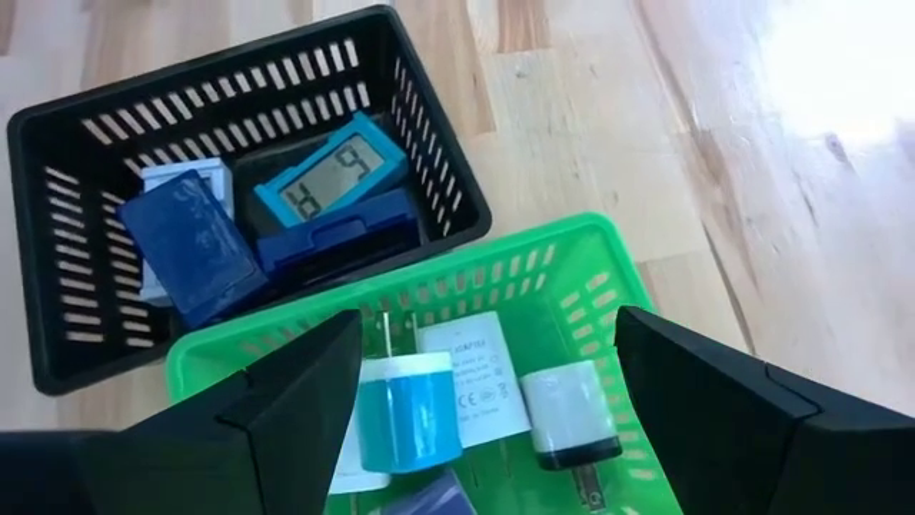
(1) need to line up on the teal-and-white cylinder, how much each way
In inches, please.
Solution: Left: 1.0 inches; down: 1.6 inches.
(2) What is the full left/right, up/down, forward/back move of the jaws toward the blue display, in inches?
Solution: Left: 2.6 inches; up: 0.5 inches; forward: 4.5 inches.
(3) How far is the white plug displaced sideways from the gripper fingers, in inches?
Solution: Right: 1.1 inches.
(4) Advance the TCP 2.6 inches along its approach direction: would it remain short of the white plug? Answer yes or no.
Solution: No.
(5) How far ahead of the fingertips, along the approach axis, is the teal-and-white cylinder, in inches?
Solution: 0.9 inches.
